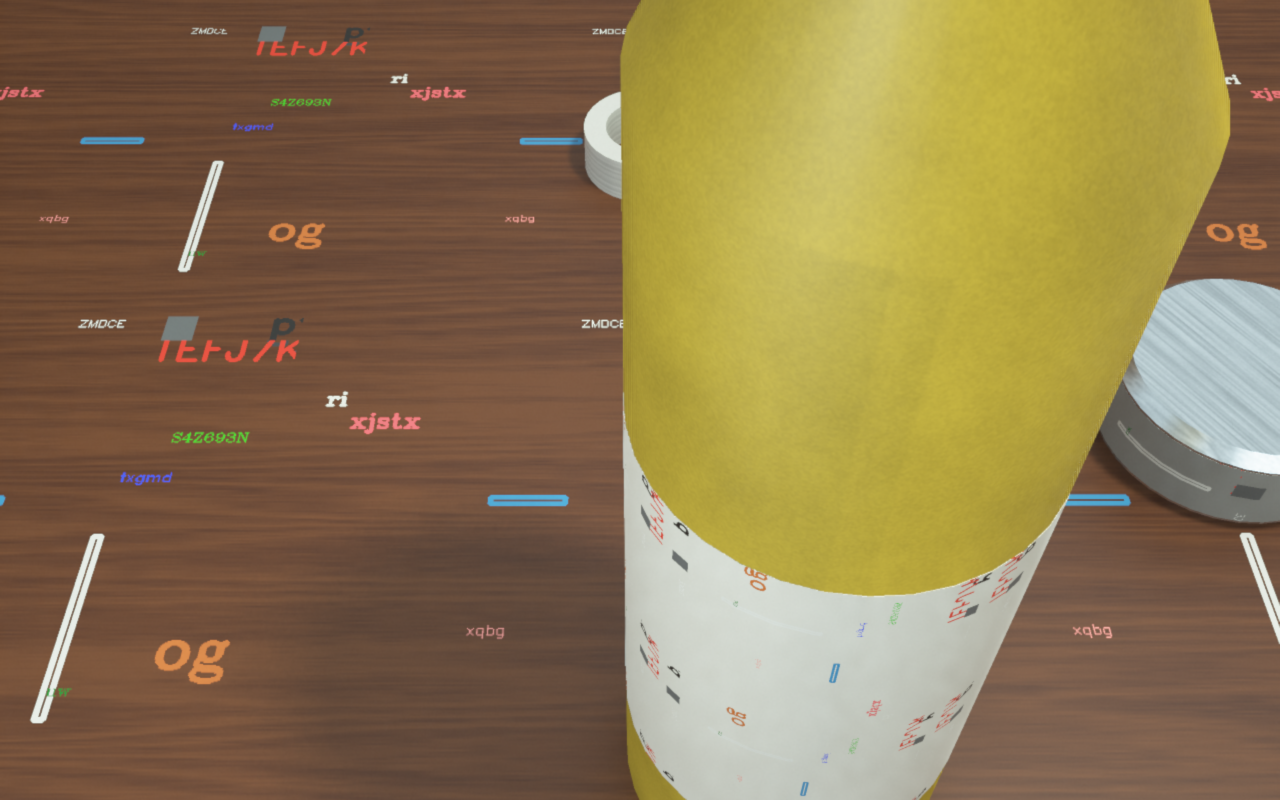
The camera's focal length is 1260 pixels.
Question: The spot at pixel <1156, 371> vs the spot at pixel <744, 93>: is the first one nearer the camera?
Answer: no

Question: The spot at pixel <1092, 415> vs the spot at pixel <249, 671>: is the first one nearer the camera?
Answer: yes

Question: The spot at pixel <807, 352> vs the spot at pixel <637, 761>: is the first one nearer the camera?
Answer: yes

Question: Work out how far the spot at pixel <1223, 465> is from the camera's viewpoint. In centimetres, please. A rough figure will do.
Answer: 39 cm

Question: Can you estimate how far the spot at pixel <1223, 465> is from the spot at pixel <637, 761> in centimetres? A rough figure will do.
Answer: 20 cm

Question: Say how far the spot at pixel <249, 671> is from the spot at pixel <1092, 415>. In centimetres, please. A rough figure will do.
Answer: 27 cm

